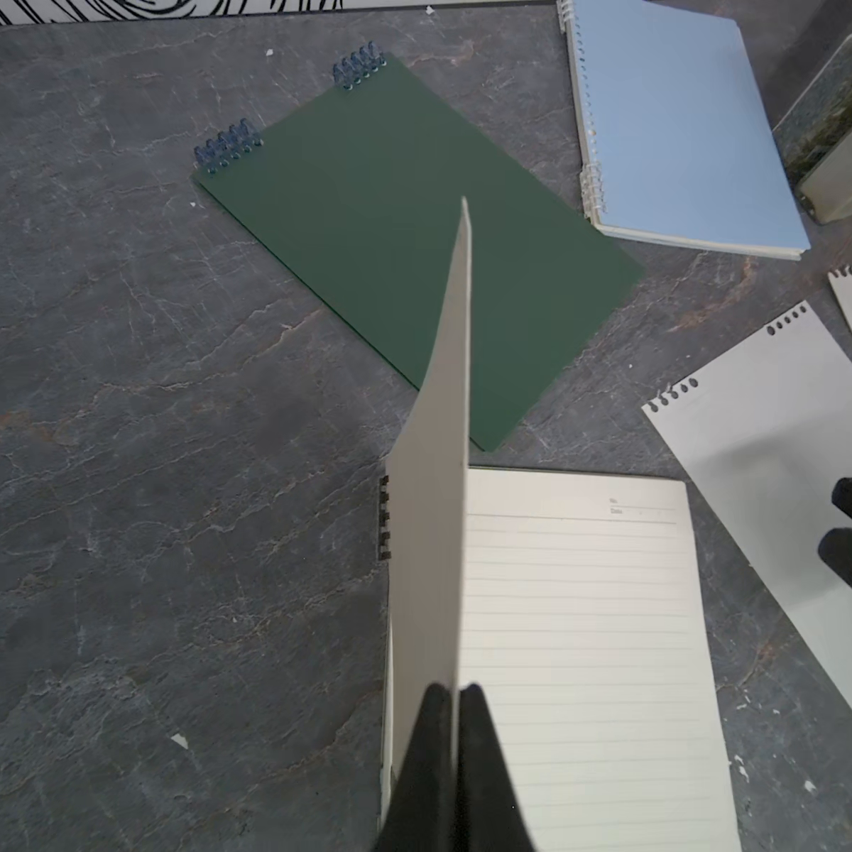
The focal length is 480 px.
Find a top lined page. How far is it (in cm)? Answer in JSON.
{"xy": [585, 654], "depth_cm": 26.1}
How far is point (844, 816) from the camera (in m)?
0.256
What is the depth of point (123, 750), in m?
0.215
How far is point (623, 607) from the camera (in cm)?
27.3
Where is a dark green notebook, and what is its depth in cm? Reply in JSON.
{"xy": [348, 190], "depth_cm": 33.6}
